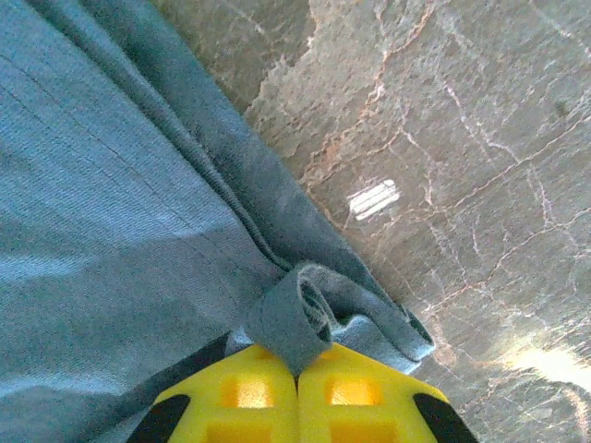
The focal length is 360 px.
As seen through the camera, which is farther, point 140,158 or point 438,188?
point 438,188

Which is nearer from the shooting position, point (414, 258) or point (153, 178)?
point (153, 178)

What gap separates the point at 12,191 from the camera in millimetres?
83

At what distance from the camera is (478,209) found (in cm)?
10.9

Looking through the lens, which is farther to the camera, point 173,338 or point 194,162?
point 173,338

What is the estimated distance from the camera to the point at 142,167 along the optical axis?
0.270ft

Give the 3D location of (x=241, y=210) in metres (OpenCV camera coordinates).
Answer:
(-0.015, -0.002, 0.092)

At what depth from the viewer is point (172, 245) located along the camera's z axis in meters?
0.096

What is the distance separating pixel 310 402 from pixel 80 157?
70 millimetres

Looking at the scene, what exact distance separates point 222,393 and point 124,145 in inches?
2.21

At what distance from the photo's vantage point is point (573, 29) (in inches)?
3.48

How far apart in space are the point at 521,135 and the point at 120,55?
0.102 meters

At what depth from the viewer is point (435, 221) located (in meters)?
0.109

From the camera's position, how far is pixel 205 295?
10.5cm

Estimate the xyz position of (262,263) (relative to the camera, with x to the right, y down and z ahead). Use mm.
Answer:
(-10, 12, 98)

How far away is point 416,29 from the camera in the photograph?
0.272ft
